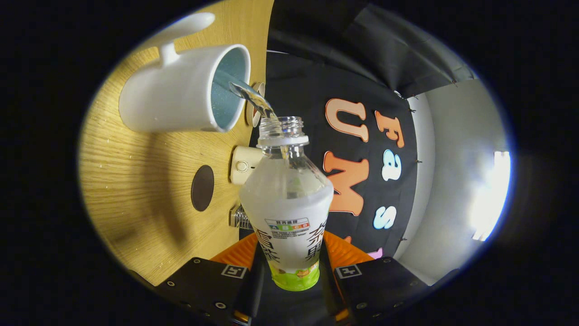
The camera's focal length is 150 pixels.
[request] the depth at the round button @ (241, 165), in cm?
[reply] Around 39.0 cm.
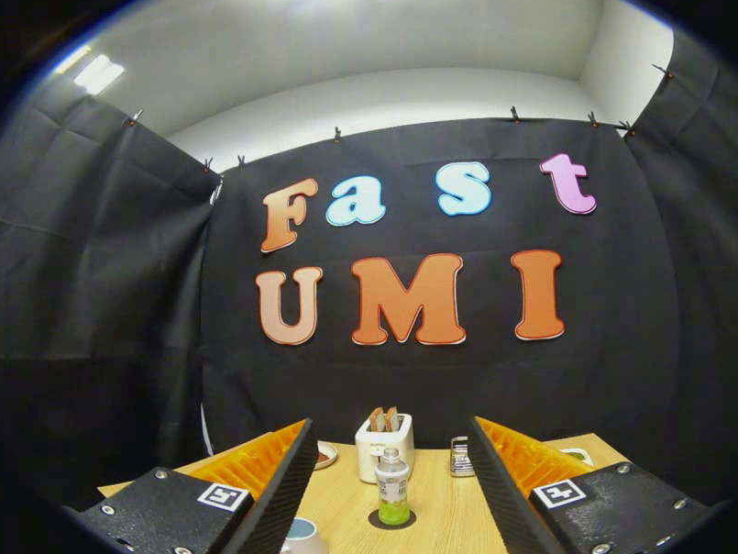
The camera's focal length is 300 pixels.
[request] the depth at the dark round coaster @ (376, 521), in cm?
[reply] Around 37.2 cm.
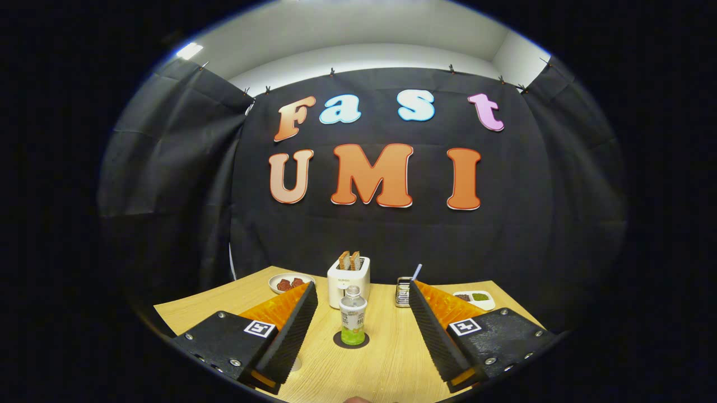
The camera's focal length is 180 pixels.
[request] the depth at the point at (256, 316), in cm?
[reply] Around 7.6 cm.
